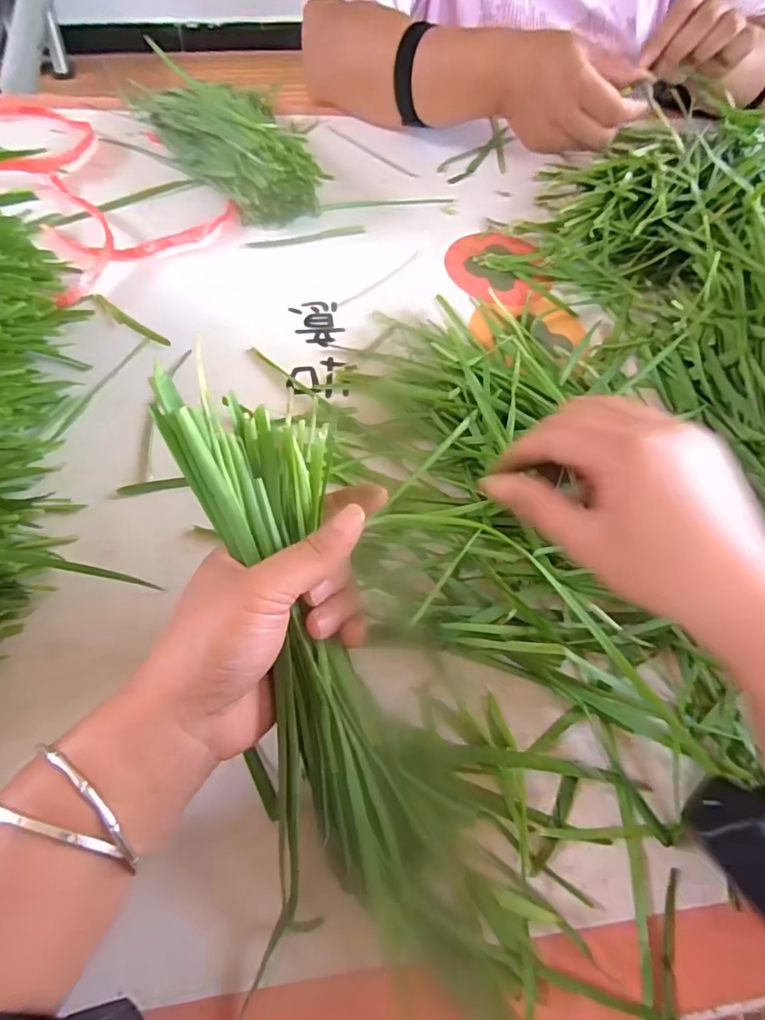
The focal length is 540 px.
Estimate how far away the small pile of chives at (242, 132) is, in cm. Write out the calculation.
Edges: (147, 39), (328, 177)
Actual size ≈ 20.9 cm
Size in pixels = sqrt((328 - 147)^2 + (177 - 39)^2) = 228 px
Depth = focal length * actual size / size in pixels = 540 * 20.9 / 228 = 49.5 cm
